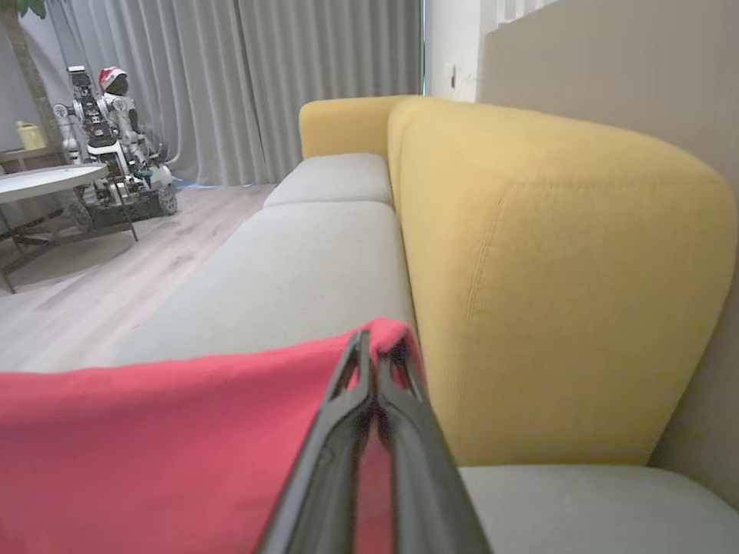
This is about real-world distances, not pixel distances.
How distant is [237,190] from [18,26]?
5.992ft

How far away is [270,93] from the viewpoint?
10.809ft

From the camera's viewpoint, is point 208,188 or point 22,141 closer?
point 22,141

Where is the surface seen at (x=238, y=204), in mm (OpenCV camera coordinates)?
(-1019, -566, 2997)

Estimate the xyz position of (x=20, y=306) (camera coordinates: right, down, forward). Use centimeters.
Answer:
(-158.6, 13.5, 169.6)

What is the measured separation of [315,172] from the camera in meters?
2.097

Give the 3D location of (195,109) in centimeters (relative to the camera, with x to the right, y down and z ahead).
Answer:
(-153.3, -147.7, 335.6)

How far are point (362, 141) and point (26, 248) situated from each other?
7.285 ft

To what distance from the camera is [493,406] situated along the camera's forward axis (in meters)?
0.453

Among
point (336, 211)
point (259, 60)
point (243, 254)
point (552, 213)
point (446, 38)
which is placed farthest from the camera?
point (259, 60)

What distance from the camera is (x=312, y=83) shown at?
3251mm

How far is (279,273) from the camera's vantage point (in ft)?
3.115

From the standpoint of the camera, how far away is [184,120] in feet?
11.168

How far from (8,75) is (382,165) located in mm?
2786

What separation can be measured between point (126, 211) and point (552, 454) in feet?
9.526

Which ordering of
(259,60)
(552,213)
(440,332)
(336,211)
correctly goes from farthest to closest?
1. (259,60)
2. (336,211)
3. (440,332)
4. (552,213)

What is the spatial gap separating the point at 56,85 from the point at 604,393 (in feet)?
12.870

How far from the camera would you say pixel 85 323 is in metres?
1.532

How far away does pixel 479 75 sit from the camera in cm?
136.7

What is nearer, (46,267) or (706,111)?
(706,111)

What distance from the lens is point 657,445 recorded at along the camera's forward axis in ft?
1.698

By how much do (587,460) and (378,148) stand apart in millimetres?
2279

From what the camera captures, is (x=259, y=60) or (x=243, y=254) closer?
(x=243, y=254)
